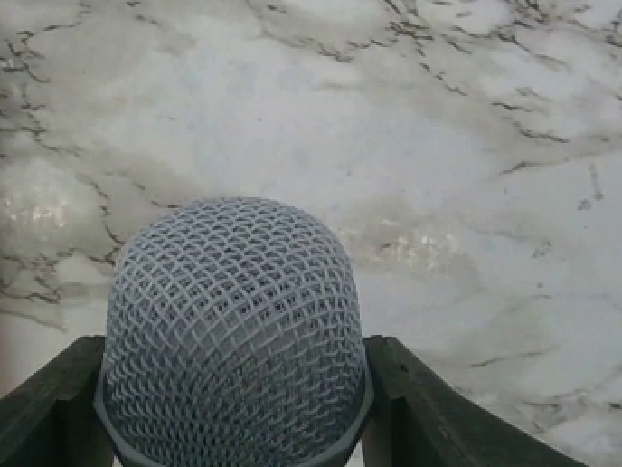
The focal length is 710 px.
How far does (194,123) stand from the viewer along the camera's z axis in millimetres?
226

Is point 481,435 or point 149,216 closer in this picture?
point 481,435

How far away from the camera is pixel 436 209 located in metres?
0.242

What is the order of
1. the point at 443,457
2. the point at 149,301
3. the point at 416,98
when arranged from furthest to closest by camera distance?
1. the point at 416,98
2. the point at 149,301
3. the point at 443,457

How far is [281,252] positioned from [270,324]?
1.4 centimetres

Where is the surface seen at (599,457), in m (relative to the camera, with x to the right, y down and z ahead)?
(0.104, 0.081, 0.259)

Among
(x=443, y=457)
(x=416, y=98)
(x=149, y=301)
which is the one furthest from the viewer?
(x=416, y=98)

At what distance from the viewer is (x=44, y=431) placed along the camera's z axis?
0.306 feet

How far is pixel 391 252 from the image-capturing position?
0.240 meters

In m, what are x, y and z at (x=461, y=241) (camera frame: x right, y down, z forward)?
(0.051, 0.003, 0.245)

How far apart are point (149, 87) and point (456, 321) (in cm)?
12.8

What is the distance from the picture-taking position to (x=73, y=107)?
21.9cm

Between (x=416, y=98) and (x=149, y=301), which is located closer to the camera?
(x=149, y=301)

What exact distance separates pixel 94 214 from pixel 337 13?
10.1 centimetres

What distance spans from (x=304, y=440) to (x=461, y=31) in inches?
6.63

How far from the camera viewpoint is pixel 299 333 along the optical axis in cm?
11.6

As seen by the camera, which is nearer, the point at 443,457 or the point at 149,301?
the point at 443,457

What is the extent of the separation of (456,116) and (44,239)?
0.141 metres

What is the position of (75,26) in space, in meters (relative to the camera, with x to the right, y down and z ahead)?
(-0.073, -0.064, 0.218)

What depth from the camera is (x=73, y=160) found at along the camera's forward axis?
22.0 centimetres

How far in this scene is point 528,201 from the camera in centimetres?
24.8

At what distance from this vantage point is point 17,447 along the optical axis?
84mm

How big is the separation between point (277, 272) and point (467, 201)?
13.9cm
